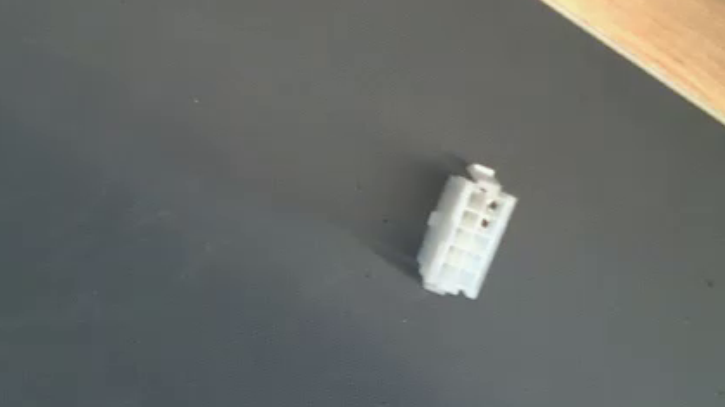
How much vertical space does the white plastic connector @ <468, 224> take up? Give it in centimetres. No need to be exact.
About 2 cm.
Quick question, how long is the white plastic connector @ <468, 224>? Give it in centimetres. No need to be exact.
About 3 cm.
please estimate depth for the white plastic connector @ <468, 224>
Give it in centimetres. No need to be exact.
About 23 cm.
